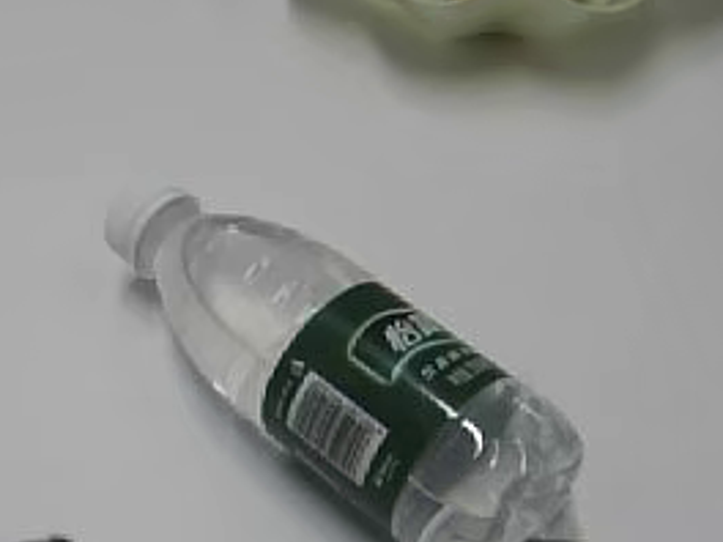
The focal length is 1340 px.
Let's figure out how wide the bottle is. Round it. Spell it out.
Two inches.

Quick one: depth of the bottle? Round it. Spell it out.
Fifteen inches.

